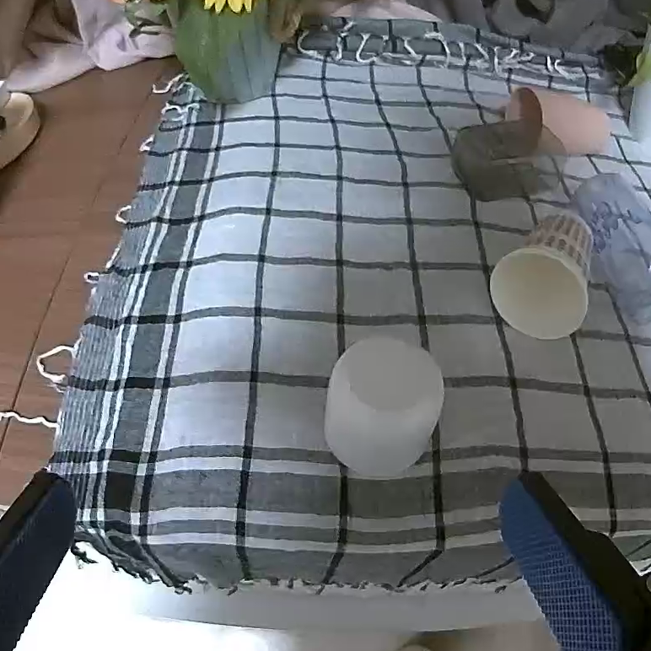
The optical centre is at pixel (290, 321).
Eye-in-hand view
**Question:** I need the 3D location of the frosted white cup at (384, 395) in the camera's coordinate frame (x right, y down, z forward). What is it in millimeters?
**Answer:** (50, 34, 264)

